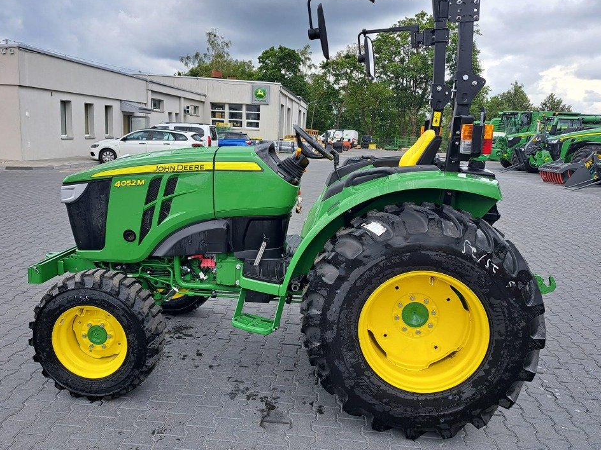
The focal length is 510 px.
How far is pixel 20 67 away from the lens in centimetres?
1827

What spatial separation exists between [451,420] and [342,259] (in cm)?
105

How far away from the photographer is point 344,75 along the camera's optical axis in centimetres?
2068

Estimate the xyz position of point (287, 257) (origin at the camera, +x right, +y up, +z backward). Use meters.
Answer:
(-0.09, -0.21, -3.38)

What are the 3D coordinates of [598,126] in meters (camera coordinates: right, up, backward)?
(12.97, 4.32, -22.20)

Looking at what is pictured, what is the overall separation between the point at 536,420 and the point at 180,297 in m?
2.89

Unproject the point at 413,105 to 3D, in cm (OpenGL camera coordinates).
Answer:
(845, 898, -3788)

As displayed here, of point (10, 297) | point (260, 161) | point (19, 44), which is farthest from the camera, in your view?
point (19, 44)

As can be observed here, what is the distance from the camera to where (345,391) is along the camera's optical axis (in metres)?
2.78

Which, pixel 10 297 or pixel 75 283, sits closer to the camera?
pixel 75 283

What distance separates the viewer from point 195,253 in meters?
3.24

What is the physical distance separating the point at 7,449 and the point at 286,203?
2.02 metres

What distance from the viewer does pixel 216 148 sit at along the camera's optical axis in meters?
3.37

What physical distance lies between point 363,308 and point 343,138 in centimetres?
177

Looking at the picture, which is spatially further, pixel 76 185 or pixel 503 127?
pixel 503 127

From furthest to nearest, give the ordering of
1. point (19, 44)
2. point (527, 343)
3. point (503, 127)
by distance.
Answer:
point (503, 127)
point (19, 44)
point (527, 343)

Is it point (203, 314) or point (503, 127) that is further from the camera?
point (503, 127)

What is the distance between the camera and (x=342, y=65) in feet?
32.6

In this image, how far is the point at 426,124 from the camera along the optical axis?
448cm

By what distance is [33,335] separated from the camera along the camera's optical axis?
10.0 feet

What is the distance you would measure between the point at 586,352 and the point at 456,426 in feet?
6.51

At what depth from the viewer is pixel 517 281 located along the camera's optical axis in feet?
8.71

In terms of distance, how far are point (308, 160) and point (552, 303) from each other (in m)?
3.41
